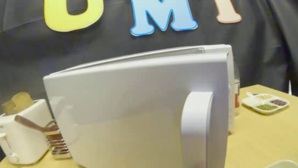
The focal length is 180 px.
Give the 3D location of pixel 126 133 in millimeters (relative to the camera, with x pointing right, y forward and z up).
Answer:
(-28, 206, -70)

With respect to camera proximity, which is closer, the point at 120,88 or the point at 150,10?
the point at 120,88

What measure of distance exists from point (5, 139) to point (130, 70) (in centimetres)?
48.1

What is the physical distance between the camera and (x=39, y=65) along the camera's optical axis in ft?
2.245

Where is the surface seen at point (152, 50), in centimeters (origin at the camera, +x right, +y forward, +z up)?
(1.6, 82.6, 18.6)

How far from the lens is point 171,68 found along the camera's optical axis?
0.497 feet

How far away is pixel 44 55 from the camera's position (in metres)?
0.691

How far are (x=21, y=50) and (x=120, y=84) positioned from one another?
76.2 centimetres

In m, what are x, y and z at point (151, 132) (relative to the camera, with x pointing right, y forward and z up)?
(0.003, 0.183, -0.060)

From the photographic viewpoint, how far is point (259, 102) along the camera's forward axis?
1.887ft

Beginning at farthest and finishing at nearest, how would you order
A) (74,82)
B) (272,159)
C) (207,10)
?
(207,10) → (272,159) → (74,82)

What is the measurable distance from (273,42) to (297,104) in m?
0.600

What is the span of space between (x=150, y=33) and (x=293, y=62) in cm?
88.7

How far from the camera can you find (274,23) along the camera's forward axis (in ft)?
2.912

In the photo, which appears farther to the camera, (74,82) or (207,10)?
(207,10)

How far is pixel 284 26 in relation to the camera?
2.663 feet

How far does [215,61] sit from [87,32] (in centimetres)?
74.7

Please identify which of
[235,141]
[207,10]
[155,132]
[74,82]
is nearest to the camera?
[155,132]

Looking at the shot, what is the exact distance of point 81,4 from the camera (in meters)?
0.740

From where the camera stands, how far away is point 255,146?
1.158ft

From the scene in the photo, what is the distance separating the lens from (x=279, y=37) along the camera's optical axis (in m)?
0.887

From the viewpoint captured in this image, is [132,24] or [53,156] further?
[132,24]

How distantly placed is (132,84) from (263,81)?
3.435 feet
